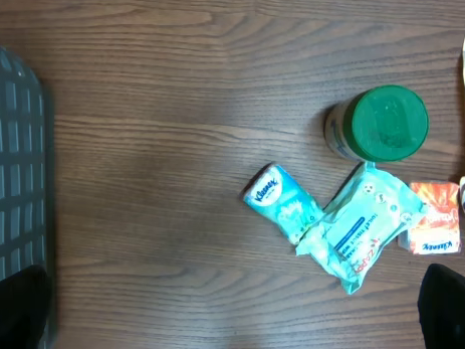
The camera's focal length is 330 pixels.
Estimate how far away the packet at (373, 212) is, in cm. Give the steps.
Physical span: about 12.1 cm
Opposite edges: (325, 270), (400, 181)
Span in the image = sqrt((400 - 325)^2 + (270 - 181)^2) = 116 px
Depth = focal length * physical span / span in the image = 330 * 12.1 / 116 = 34.4 cm
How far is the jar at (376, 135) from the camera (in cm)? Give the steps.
Physical span: about 6.1 cm
Opposite edges: (376, 88), (376, 161)
Span in the image = 161 - 88 = 73 px
Depth = focal length * physical span / span in the image = 330 * 6.1 / 73 = 27.6 cm
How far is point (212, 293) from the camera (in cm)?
37.1
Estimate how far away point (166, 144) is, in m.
0.36
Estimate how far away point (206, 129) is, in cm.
36.2
